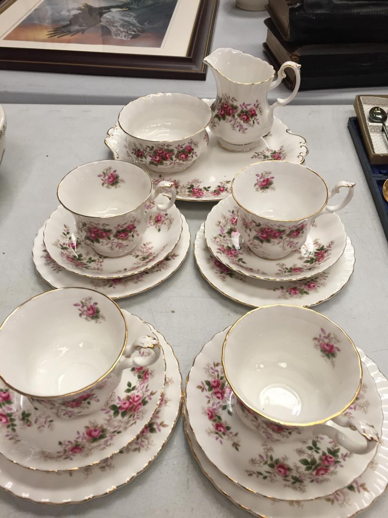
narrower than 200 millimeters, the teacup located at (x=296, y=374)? Yes
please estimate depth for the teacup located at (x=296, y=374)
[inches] 14.8 inches
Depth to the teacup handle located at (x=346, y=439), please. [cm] 31.4 centimeters
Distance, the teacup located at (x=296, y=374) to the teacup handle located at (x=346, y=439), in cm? 6.8 centimeters
